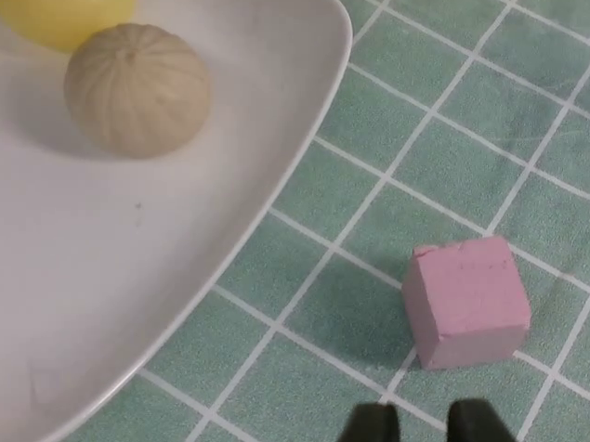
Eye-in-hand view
How broad is the beige ridged bun? Round it. Answer: It's about 5 centimeters across.
Estimate the camera's range to the beige ridged bun. Round it. Answer: 28 centimeters, roughly.
i need the depth for the pink cube
Round it. Answer: I'd say 26 centimeters.
